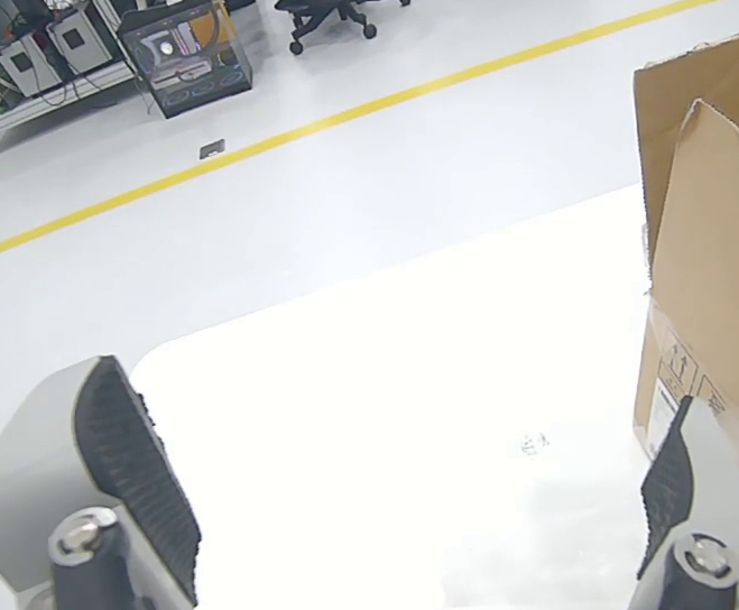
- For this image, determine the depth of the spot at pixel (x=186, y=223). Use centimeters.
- The camera is 211.1 cm from the spot at pixel (x=186, y=223).
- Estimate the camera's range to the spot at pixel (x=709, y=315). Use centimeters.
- It's 25.3 cm away.
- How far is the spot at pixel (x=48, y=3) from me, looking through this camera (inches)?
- I'd estimate 131.7 in.
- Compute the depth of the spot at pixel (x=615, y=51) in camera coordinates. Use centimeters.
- Close to 213.8 cm.
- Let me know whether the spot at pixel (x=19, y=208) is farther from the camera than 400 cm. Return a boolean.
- false
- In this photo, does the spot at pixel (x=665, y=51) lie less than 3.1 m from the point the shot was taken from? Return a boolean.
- true
